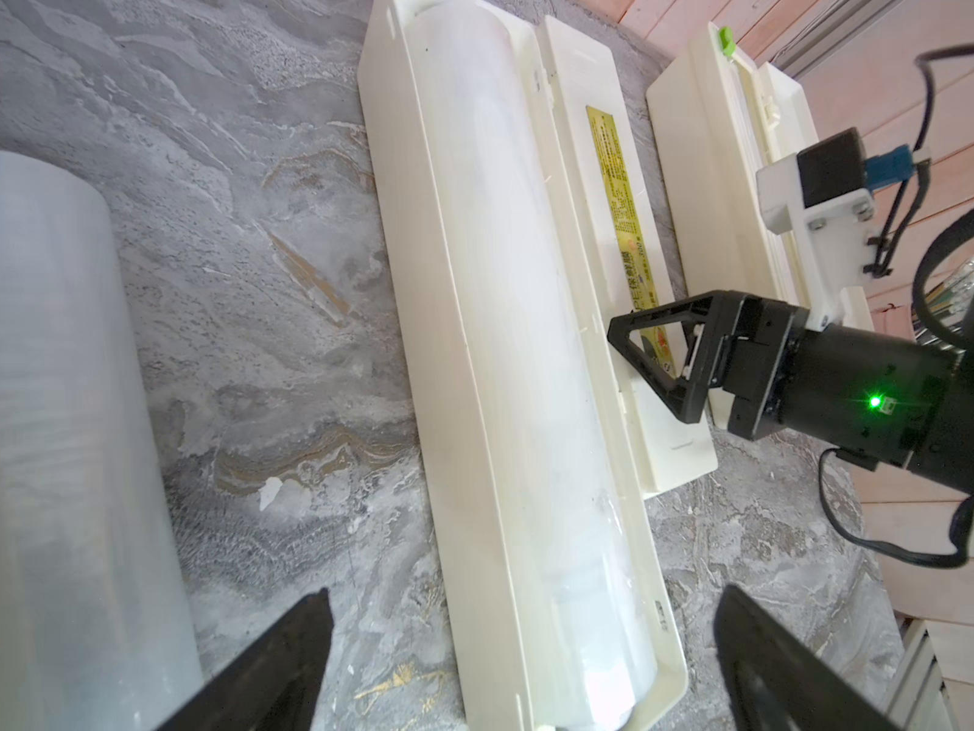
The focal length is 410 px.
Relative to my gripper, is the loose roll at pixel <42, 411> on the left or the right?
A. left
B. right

A.

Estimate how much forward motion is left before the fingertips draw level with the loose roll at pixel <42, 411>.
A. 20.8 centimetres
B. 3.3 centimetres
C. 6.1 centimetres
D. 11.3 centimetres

B.

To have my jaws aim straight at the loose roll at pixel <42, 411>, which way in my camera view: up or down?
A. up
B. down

A.

